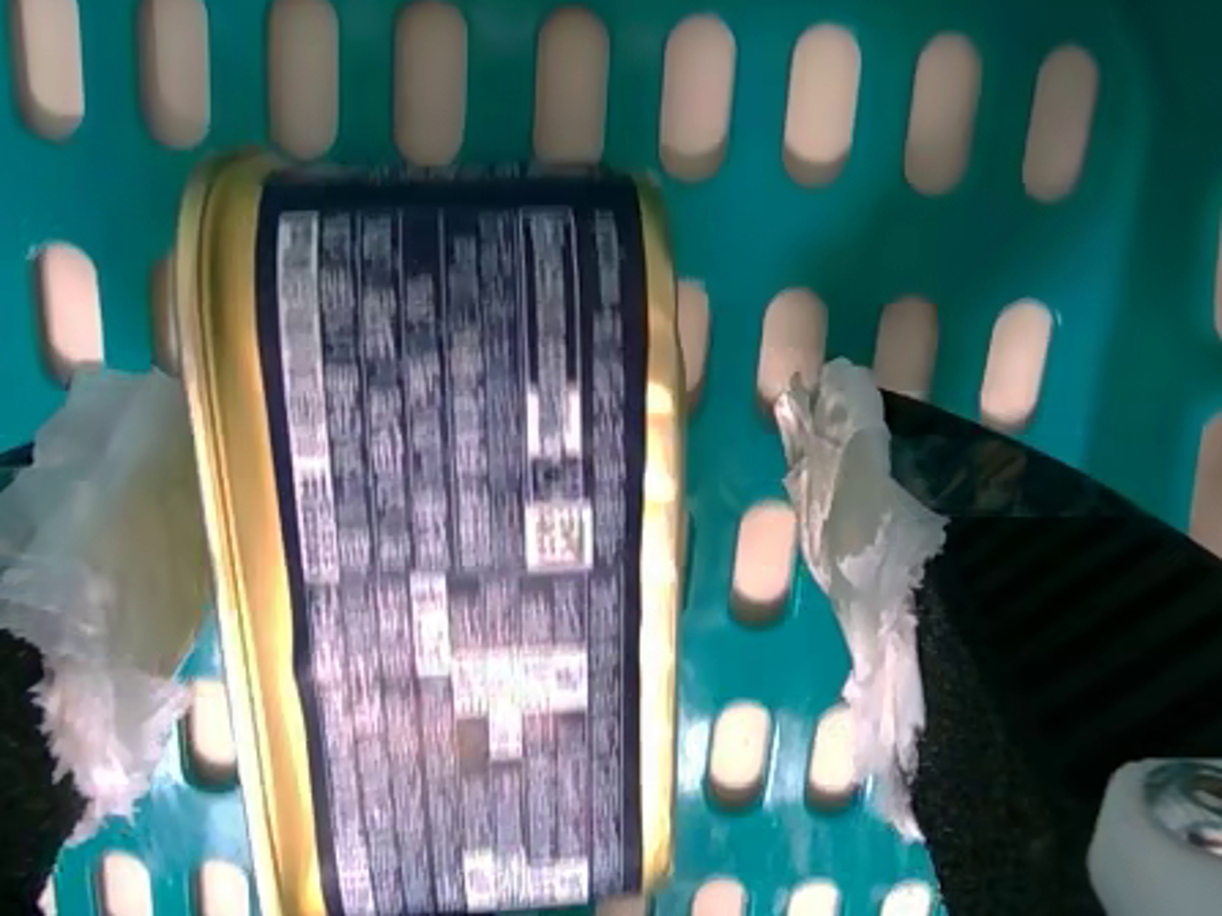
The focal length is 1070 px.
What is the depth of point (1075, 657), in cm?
8.3
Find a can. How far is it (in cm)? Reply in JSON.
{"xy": [433, 367], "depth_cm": 10.3}
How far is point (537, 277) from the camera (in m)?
0.103
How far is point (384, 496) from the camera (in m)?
0.106
